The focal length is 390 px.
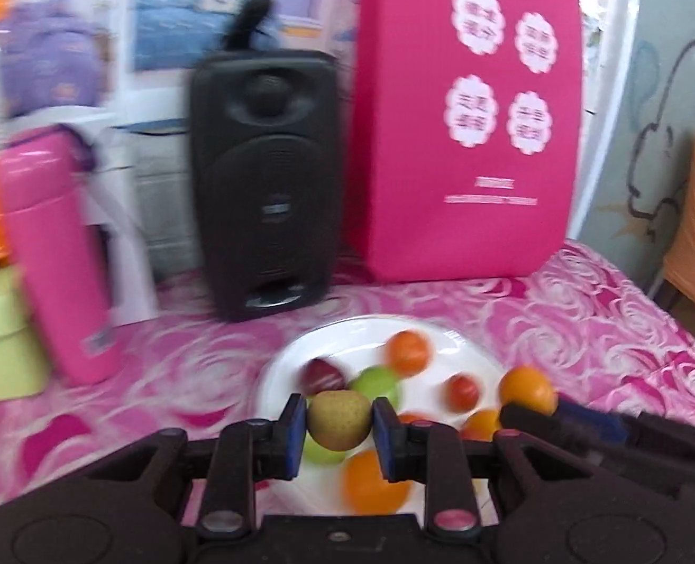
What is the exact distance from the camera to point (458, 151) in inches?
13.93

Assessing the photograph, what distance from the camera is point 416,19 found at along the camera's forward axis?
0.28 meters

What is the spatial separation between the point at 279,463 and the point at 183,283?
1.057ft

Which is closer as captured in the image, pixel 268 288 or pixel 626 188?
pixel 268 288

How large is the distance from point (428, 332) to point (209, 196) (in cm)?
20.7

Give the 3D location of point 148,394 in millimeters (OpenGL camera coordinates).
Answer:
(-148, -81, -257)

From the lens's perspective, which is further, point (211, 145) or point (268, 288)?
point (268, 288)

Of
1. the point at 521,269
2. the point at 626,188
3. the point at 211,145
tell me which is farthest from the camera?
the point at 626,188

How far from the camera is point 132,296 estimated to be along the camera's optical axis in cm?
31.0

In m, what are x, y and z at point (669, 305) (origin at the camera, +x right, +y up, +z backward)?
(1.163, -0.057, -1.066)

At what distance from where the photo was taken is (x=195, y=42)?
29.9cm

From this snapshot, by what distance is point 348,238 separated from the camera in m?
0.40

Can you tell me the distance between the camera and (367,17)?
0.943 feet

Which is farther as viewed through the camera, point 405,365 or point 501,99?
point 501,99

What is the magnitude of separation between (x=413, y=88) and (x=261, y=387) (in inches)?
10.58

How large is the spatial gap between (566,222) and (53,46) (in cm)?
60.4

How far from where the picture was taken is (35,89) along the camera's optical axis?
0.24 m

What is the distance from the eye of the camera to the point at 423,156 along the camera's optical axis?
1.117ft

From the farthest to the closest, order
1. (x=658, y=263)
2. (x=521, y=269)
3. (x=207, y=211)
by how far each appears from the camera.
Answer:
(x=658, y=263) > (x=521, y=269) > (x=207, y=211)

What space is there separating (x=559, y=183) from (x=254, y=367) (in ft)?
1.32

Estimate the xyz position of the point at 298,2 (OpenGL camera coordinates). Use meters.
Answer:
(-0.046, 0.281, -0.318)

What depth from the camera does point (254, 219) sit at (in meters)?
0.29

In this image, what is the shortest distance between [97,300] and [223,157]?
0.460ft
